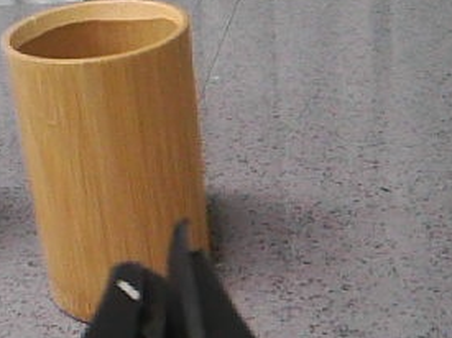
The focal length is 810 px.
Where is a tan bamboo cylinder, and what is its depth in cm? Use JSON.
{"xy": [104, 86], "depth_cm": 31.8}
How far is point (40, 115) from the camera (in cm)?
33.1
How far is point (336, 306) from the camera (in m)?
0.36
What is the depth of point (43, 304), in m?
0.39
